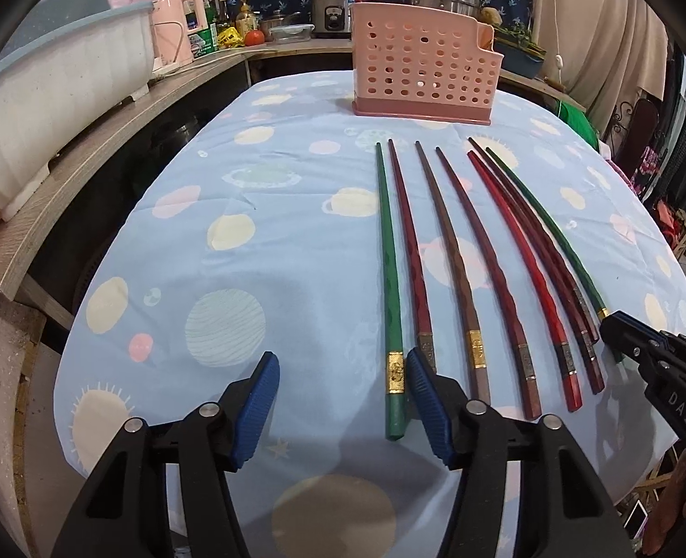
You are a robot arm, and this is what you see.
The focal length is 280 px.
1. Which is the more faraway one, the surface at column 441, row 211 or the pink perforated utensil holder at pixel column 423, row 66?
The pink perforated utensil holder at pixel column 423, row 66.
2. distance from camera to the surface at column 283, row 111?
~30.4 cm.
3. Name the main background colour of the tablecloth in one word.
Blue
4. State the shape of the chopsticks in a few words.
Long, thin and tapered
5. Any idea how far the surface at column 127, row 393 is from the surface at column 283, row 111?
~34.4 cm.
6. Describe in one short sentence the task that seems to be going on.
A gripper seems to be picking up chopsticks from a table, perhaps to put them in the holder.
